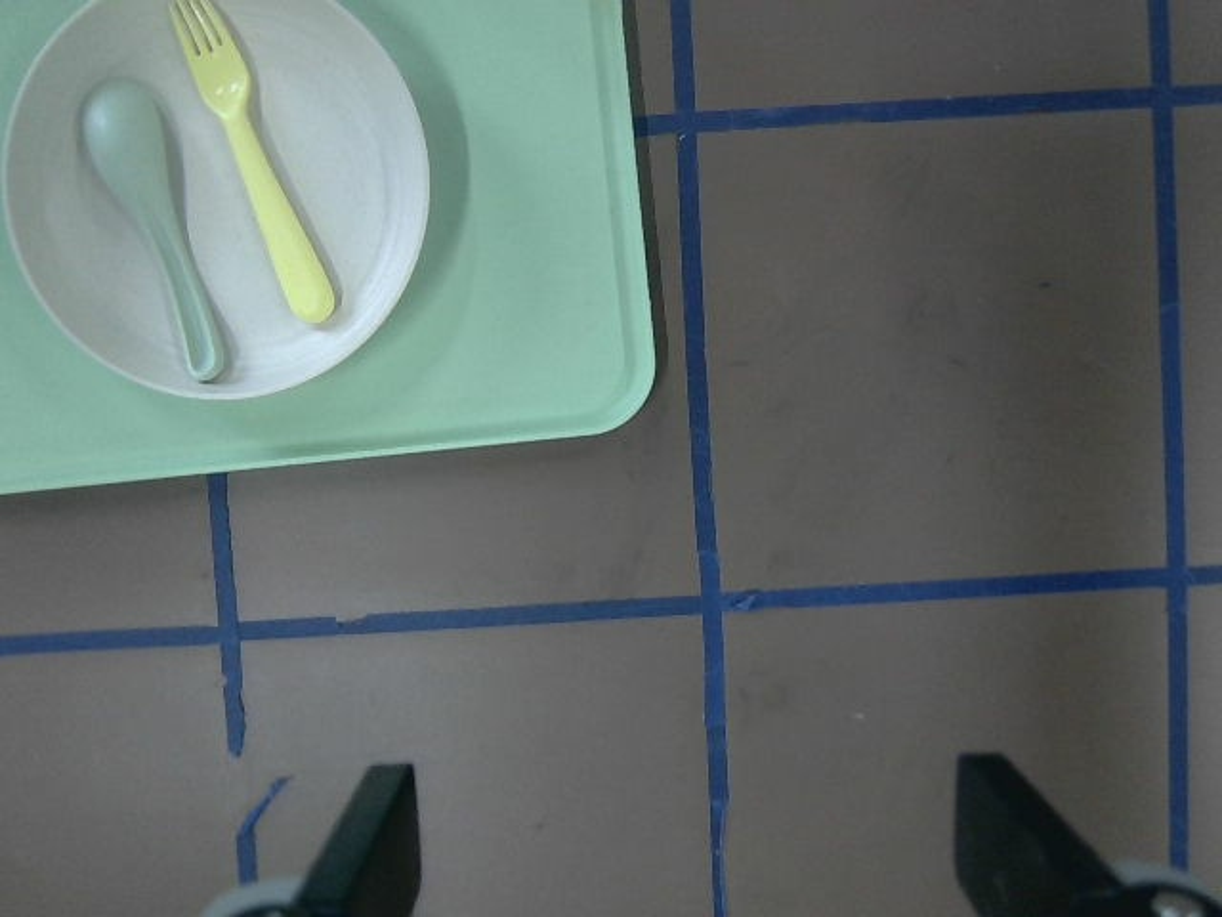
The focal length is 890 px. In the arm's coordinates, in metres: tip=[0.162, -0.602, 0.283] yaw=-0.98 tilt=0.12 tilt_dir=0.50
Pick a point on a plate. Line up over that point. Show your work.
Plate: at (337, 123)
Spot straight below the gripper: (639, 581)
Error right in the picture ≈ -0.142 m
Error up in the picture ≈ 0.229 m
Picture right, in the arm's axes = (cos(yaw), sin(yaw)) = (cos(-0.98), sin(-0.98)) = (0.557, -0.830)
Picture up, in the arm's axes = (-sin(yaw), cos(yaw)) = (0.830, 0.557)
Move = error right · picture right + error up · picture up = -0.142 · (0.557, -0.830) + 0.229 · (0.830, 0.557) = (0.111, 0.245) m
Target = tip + move = (0.162, -0.602) + (0.111, 0.245) = (0.273, -0.357) m
Length of the move = √(0.111² + 0.245²) = 0.269 m
Already lined up (within 0.02 m)? 0.269 ≥ 0.02, so no
